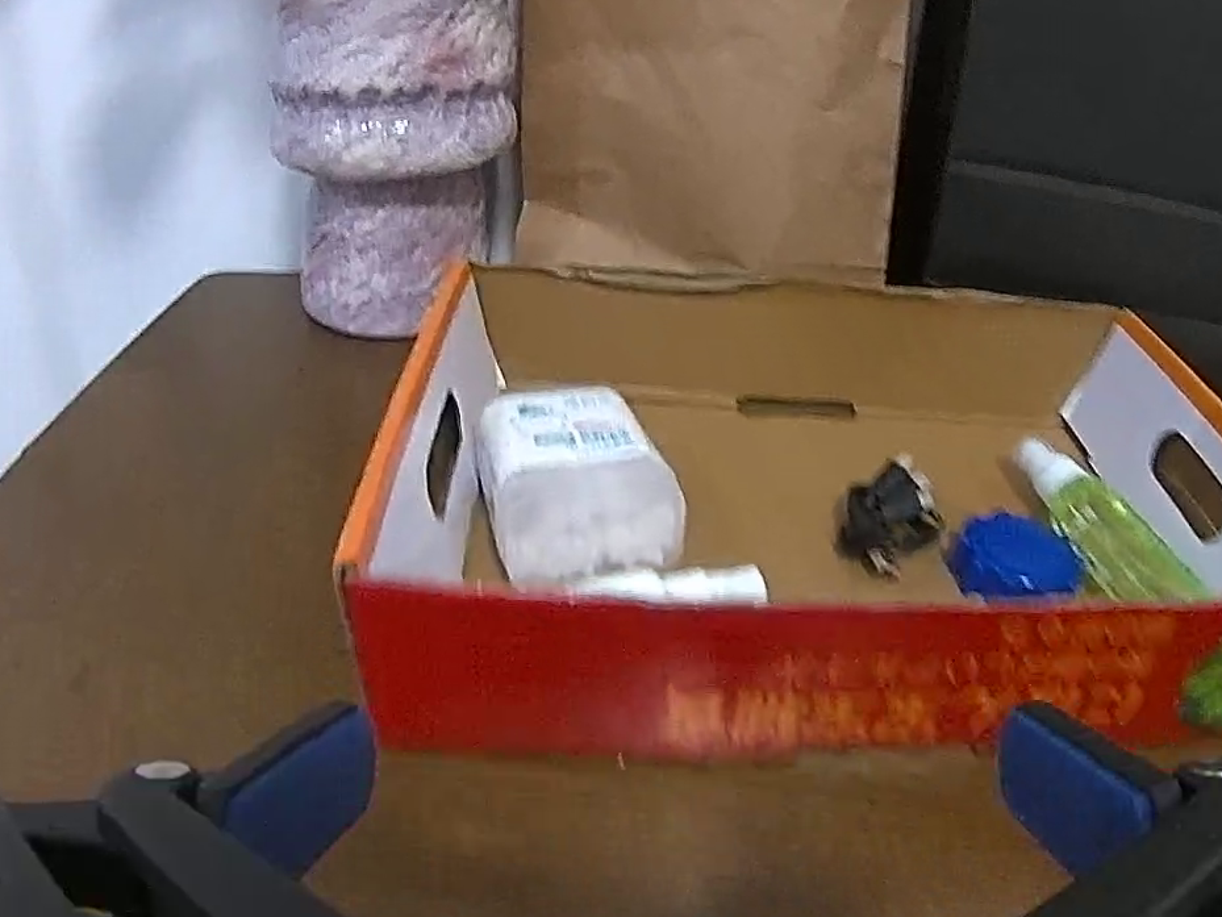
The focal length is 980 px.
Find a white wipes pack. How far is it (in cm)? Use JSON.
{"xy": [571, 472], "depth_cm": 34.5}
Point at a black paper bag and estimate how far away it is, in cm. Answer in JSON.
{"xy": [1156, 78], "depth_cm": 42.6}
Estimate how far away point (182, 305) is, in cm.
54.2
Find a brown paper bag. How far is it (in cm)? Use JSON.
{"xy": [709, 65], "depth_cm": 47.9}
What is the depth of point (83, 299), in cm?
62.9
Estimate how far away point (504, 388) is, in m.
0.469
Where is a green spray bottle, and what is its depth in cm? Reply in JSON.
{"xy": [1110, 525], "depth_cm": 38.3}
